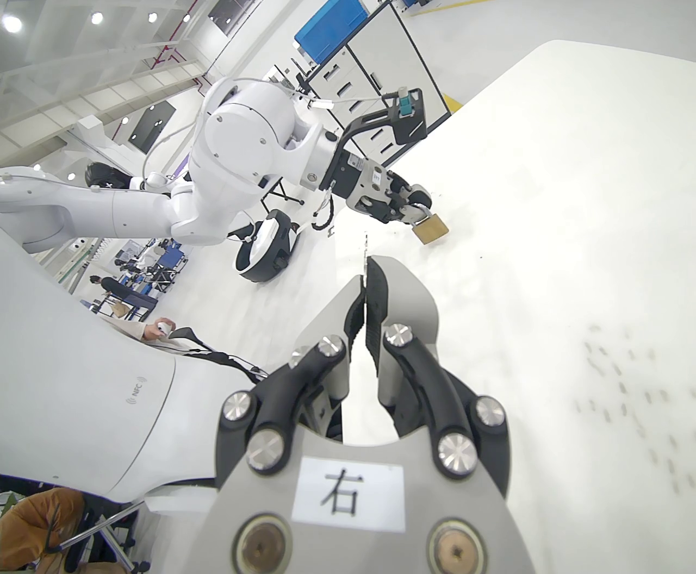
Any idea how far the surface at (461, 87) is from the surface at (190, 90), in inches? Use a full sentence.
The distance from the surface at (461, 87) to the surface at (190, 90) is 211.8 inches.
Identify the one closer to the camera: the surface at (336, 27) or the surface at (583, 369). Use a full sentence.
Of the surface at (336, 27) and the surface at (583, 369), the camera is closer to the surface at (583, 369).
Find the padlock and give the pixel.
(431, 228)
